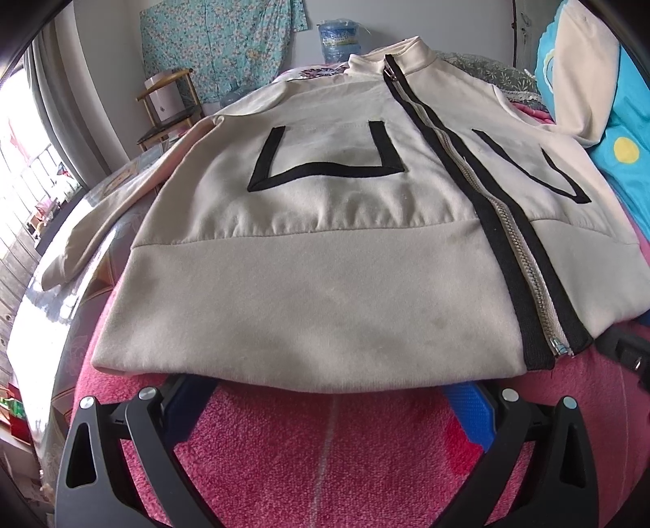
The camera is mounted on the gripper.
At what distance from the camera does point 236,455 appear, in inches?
Around 2.7 inches.
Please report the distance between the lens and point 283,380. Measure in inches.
Around 2.6 inches.
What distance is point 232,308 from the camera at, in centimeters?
Around 8.1 centimeters.
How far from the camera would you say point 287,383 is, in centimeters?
Around 6.5 centimeters.
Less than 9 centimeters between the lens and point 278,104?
No.
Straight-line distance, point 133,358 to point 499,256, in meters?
Around 0.142 meters.
